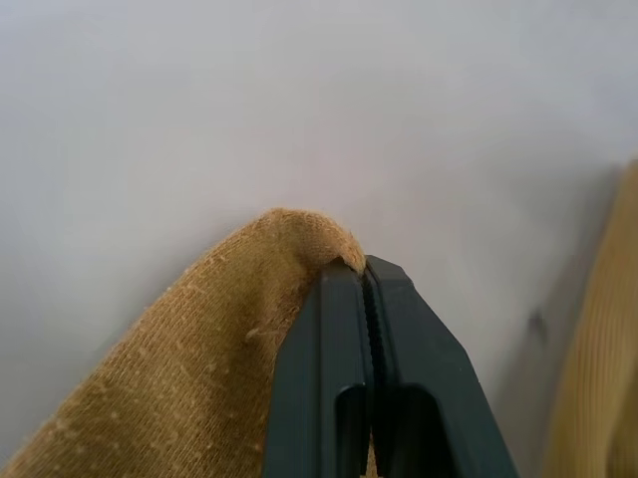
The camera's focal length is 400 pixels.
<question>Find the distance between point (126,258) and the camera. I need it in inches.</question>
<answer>3.7 in</answer>
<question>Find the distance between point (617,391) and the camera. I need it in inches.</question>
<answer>3.6 in</answer>
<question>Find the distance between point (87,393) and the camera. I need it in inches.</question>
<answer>2.8 in</answer>
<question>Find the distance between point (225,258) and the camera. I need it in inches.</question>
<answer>3.5 in</answer>
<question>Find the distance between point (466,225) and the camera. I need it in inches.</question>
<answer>4.7 in</answer>
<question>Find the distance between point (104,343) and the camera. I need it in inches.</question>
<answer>3.2 in</answer>
